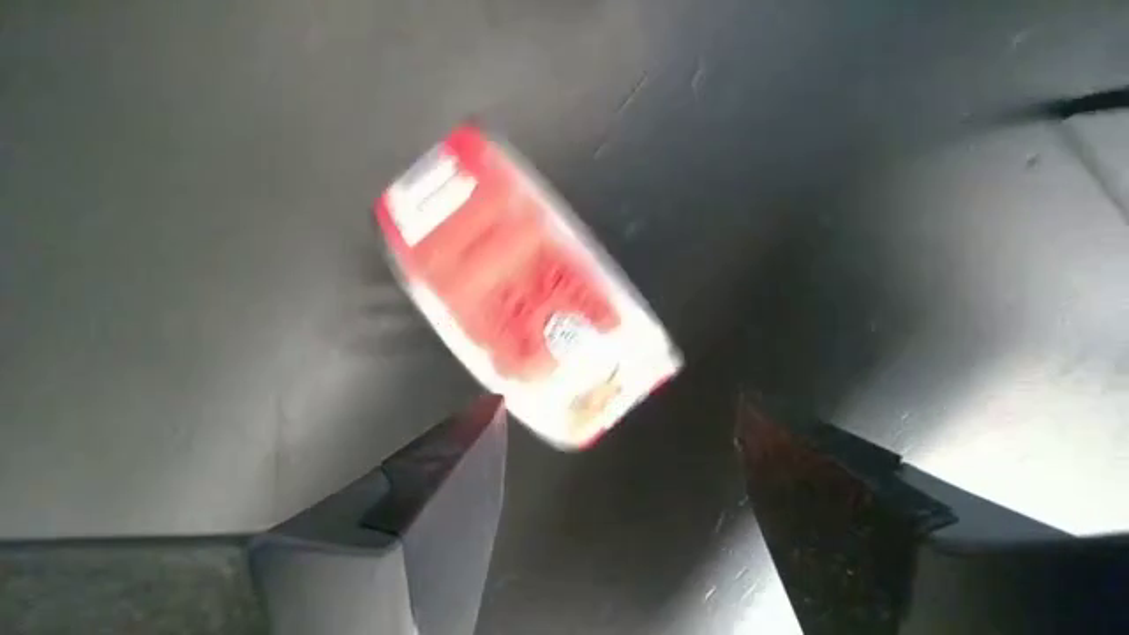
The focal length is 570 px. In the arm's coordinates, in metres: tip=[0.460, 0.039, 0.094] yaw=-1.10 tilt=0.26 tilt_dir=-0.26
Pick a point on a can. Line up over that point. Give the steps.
Can: at (526, 290)
Where the gripper would land: (618, 398)
Offset right in the image ≈ -0.018 m
Offset up in the image ≈ 0.022 m
Image right, in the arm's axes = (cos(yaw), sin(yaw)) = (cos(-1.10), sin(-1.10)) = (0.454, -0.891)
Image up, in the arm's axes = (-sin(yaw), cos(yaw)) = (0.891, 0.454)
Move = offset right × image right + offset up × image up = -0.018 × (0.454, -0.891) + 0.022 × (0.891, 0.454) = (0.011, 0.026) m
Goal = tip + move = (0.460, 0.039) + (0.011, 0.026) = (0.471, 0.065) m
Distance to move = √(0.011² + 0.026²) = 0.028 m
Already lined up (within 0.02 m)? 0.028 ≥ 0.02, so no
